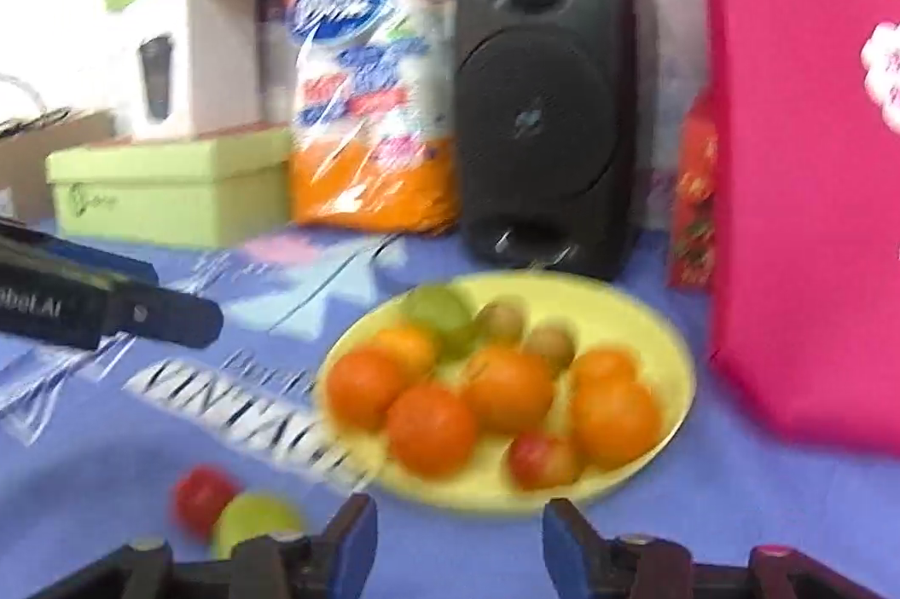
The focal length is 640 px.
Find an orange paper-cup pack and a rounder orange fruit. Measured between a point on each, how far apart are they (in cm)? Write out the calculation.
Orange paper-cup pack: at (371, 164), depth ~ 47.9 cm
Rounder orange fruit: at (432, 426), depth ~ 25.5 cm
Difference in the image plane ~ 18.6 cm
Depth difference = 47.9 - 25.5 = 22.4 cm
Total distance = sqrt(difference in the image plane**2 + depth difference**2) = sqrt(18.6**2 + 22.4**2) = 29.1 cm
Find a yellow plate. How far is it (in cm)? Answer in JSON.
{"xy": [603, 314], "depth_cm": 34.8}
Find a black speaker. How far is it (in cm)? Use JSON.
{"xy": [551, 126], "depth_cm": 37.3}
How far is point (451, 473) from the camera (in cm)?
26.0
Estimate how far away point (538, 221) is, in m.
0.414
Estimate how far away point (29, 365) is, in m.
0.352
